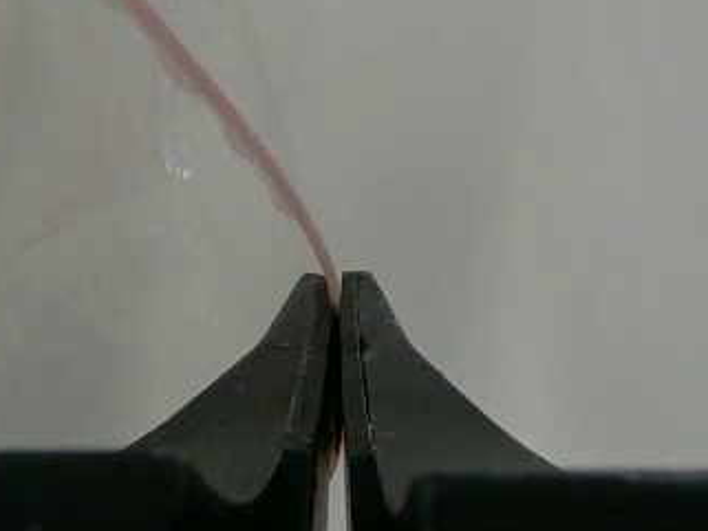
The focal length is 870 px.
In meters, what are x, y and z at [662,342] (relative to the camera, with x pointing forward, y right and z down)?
(0.354, 0.125, 0.031)

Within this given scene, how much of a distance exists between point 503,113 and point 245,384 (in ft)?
0.934

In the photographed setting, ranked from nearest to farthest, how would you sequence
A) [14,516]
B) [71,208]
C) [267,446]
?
1. [14,516]
2. [267,446]
3. [71,208]

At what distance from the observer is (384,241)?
0.342 meters

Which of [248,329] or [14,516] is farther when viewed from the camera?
[248,329]

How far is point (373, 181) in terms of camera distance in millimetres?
345

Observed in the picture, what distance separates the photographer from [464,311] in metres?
0.342

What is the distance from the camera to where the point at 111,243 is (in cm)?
35.1

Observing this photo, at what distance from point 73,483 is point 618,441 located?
33.5 cm

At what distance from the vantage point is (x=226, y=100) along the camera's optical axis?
357 mm

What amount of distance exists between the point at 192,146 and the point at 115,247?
52mm

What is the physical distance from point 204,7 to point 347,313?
27.3 cm

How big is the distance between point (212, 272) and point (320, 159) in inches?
2.43

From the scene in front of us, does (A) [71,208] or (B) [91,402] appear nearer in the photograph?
(B) [91,402]

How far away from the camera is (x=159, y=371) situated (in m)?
0.335

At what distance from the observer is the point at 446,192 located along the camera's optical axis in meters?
0.350

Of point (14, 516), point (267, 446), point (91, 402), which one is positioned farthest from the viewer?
point (91, 402)

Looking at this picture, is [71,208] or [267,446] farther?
[71,208]

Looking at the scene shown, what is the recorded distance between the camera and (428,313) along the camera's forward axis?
34.0 cm

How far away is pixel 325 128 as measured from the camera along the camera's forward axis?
1.135ft

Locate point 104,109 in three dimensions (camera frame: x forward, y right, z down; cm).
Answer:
(35.6, -10.4, -6.6)

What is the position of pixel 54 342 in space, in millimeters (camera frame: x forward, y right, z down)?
(336, -115, 29)

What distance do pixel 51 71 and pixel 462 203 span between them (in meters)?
0.179
